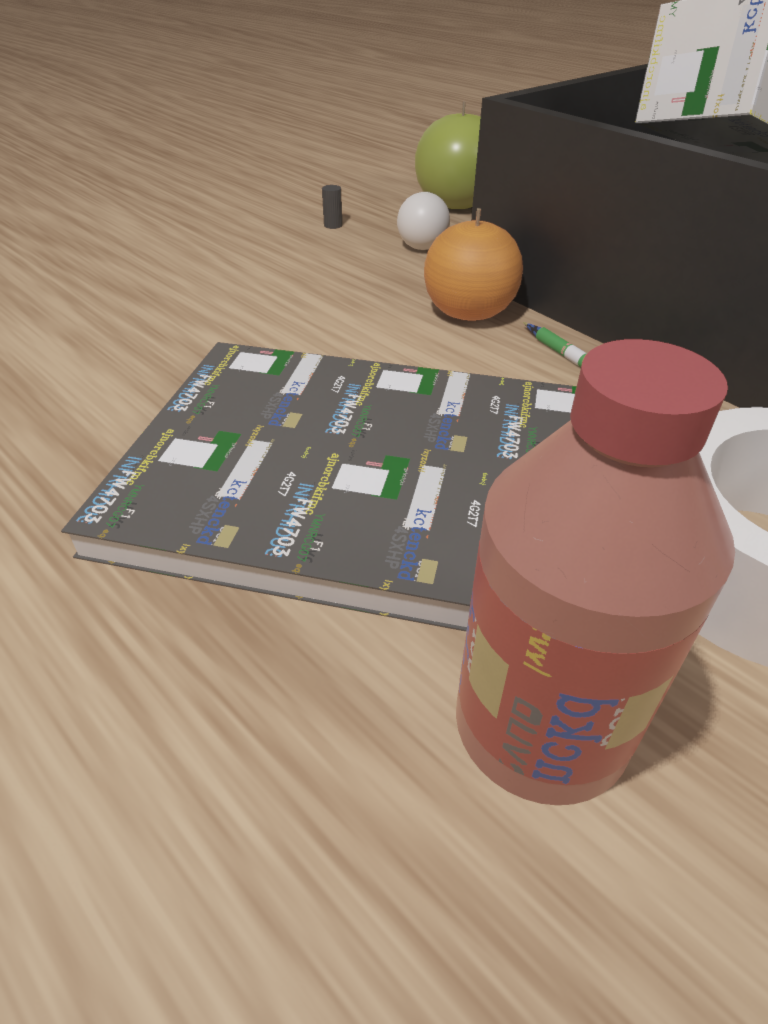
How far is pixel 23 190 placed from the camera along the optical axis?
655 millimetres

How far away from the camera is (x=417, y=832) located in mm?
212

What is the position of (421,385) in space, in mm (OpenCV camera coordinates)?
(21, -70, 370)

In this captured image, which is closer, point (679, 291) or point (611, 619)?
point (611, 619)

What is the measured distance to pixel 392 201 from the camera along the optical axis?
2.083ft

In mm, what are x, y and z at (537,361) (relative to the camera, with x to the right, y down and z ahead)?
(97, -95, 422)

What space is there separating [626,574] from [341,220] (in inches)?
20.46

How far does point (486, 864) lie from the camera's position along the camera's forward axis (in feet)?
0.674

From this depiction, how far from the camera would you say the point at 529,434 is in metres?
0.338

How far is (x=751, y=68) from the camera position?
1.170 ft

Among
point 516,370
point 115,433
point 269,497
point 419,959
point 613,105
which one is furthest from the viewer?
point 613,105

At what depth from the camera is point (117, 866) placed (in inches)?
8.06

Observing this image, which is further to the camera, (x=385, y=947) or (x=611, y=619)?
(x=385, y=947)

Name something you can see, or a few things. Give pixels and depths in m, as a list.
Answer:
- bottle (594, 576): 0.150 m
- book (320, 480): 0.311 m

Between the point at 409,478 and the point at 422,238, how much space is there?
295 millimetres

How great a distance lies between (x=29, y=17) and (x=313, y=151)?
125.2 centimetres

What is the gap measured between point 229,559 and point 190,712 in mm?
63

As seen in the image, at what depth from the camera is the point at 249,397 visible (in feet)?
1.185
